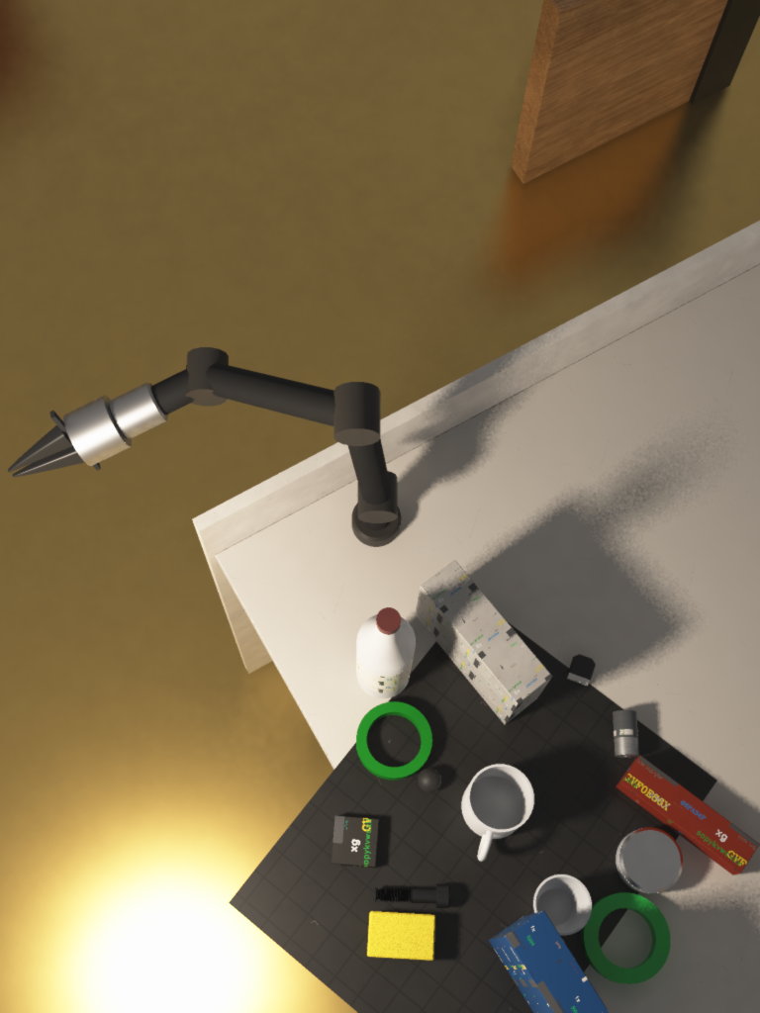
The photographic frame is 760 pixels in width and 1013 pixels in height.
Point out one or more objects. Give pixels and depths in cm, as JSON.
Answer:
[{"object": "bottle", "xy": [385, 654], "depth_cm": 167.3}, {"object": "battery", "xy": [625, 734], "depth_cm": 183.2}]

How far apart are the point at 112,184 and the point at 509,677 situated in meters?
1.827

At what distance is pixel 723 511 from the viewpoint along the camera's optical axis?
197.7 centimetres

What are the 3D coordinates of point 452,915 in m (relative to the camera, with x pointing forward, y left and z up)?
(1.780, -0.097, -0.547)

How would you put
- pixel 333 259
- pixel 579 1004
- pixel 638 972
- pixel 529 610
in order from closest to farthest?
pixel 579 1004, pixel 638 972, pixel 529 610, pixel 333 259

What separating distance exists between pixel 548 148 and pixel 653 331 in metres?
1.072

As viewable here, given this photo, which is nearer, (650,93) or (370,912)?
(370,912)

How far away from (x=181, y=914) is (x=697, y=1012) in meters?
1.133

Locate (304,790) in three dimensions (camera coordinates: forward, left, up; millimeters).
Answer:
(2626, 149, -561)

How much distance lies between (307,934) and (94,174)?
6.405 ft

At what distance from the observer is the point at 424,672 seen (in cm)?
188.8

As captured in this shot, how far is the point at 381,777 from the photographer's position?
1.828 m

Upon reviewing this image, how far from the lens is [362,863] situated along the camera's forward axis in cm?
177.9

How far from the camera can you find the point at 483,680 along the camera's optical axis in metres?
1.801

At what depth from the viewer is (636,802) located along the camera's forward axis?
1832mm

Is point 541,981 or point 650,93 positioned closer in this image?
point 541,981

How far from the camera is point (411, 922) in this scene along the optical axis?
1.740 meters

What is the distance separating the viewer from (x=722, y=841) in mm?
1779
